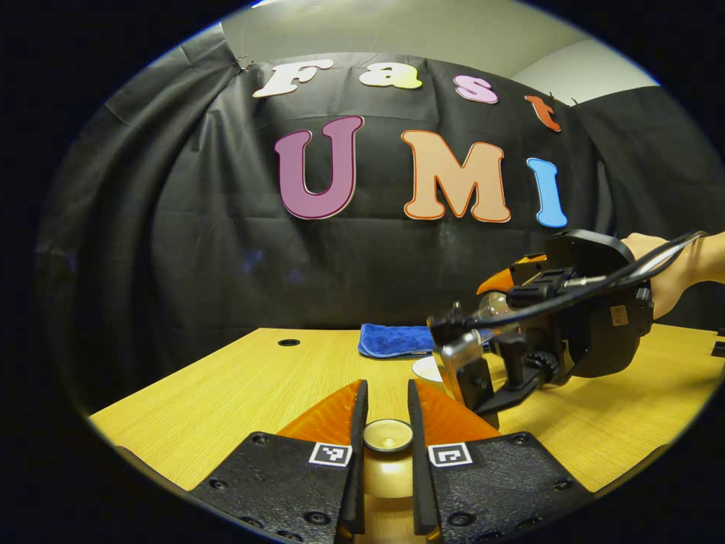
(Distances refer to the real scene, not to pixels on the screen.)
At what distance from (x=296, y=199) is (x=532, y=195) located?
742 millimetres

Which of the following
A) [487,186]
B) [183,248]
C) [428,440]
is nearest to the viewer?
[428,440]

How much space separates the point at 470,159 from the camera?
61.8 centimetres

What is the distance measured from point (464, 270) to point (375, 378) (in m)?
0.442

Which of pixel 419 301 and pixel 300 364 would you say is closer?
pixel 300 364

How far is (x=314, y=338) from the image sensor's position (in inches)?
23.02

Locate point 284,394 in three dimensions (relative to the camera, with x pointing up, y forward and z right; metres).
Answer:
(-0.188, 0.282, -0.113)

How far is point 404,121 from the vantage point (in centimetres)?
62.3

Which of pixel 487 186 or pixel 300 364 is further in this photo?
pixel 487 186

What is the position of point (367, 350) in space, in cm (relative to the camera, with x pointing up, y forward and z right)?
(-17.1, 44.3, 0.7)

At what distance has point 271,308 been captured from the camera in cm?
66.1

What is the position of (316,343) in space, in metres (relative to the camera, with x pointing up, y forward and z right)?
(-0.192, 0.549, -0.112)

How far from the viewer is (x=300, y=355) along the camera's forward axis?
454 millimetres

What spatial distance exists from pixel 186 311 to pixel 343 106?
0.867m

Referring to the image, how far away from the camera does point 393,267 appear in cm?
64.2

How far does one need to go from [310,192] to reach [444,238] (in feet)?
1.296

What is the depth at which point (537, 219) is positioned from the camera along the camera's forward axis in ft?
2.030

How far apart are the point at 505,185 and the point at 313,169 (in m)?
0.582

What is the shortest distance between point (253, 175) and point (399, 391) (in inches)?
28.98

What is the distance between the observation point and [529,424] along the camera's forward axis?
0.525ft

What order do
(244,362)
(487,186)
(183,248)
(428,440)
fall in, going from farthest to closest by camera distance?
(487,186), (183,248), (244,362), (428,440)

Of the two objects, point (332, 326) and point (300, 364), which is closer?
point (300, 364)

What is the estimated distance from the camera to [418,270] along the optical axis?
64.0 cm
